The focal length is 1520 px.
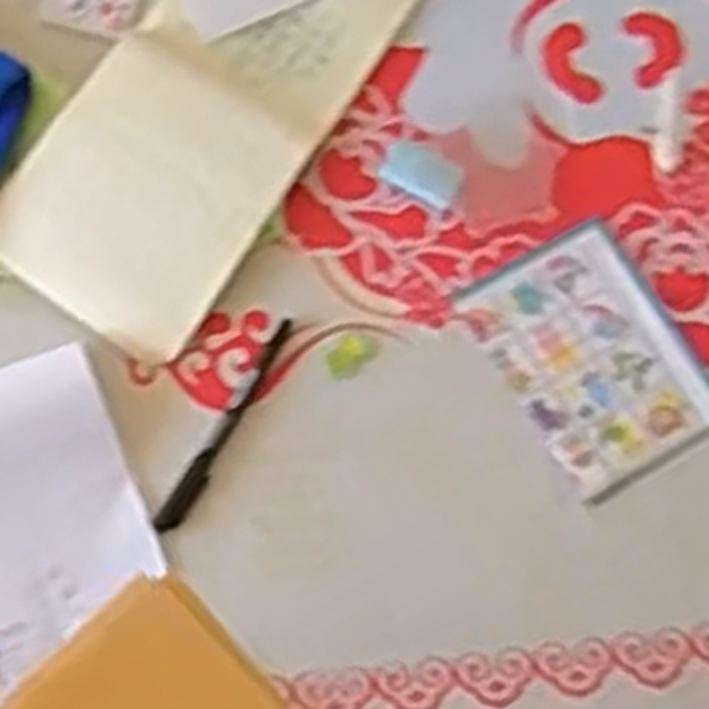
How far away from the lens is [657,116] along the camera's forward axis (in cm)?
89.9

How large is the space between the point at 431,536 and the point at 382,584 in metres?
0.037

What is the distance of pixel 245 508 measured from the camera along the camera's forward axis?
2.638ft

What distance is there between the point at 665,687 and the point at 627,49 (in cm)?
36.7

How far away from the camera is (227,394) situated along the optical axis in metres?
0.822

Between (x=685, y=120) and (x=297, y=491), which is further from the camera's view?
(x=685, y=120)

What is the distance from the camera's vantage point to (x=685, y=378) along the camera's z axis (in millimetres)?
850

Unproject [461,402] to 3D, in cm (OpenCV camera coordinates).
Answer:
(5.8, 2.6, 83.6)

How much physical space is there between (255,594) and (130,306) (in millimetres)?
171

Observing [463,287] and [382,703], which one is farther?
[463,287]

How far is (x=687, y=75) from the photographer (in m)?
0.906

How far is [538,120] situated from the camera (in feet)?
2.915

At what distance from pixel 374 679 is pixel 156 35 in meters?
0.383

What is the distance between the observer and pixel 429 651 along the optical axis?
2.593ft

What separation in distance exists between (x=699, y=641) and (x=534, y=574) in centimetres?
9.1

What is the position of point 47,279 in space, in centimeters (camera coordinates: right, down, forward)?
(-16.8, -4.1, 82.2)

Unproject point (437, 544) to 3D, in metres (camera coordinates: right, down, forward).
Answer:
(0.043, 0.100, 0.809)

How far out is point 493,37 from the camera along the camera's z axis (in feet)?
2.956

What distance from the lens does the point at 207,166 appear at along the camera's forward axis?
84.4 cm

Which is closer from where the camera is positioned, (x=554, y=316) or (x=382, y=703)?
(x=382, y=703)

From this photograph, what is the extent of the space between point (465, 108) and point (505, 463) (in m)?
0.211
